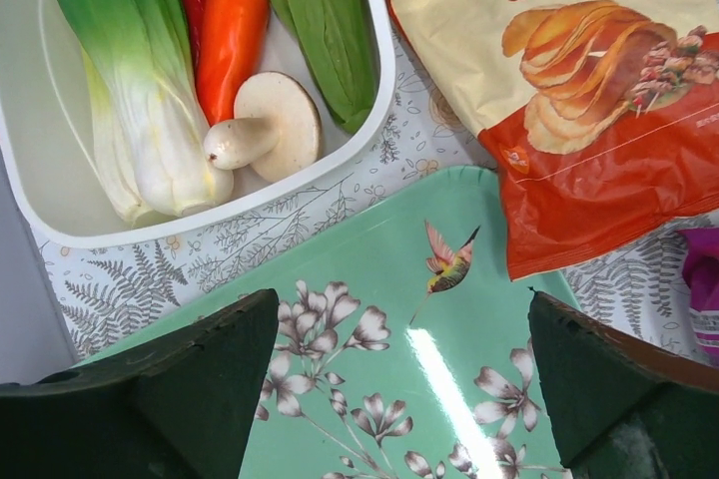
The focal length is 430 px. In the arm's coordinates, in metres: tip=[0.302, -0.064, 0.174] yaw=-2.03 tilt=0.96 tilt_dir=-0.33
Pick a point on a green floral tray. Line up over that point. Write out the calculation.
Green floral tray: pixel (399, 399)
Where the gripper would land: (444, 287)
Offset right in the image ≈ -0.033 m
Offset up in the image ≈ -0.080 m
Image right, in the arm's axes = (cos(yaw), sin(yaw)) = (cos(-2.03), sin(-2.03)) = (-0.443, -0.896)
Image up, in the arm's axes = (-sin(yaw), cos(yaw)) = (0.896, -0.443)
Move = offset right * image right + offset up * image up = -0.033 * (-0.443, -0.896) + (-0.080) * (0.896, -0.443) = (-0.057, 0.065) m
Goal = tip + move = (0.302, -0.064) + (-0.057, 0.065) = (0.245, 0.001) m
Length of the move = sqrt((-0.057)^2 + 0.065^2) = 0.086 m
Lined up to begin with (within 0.02 m)? 0.086 >= 0.02, so no
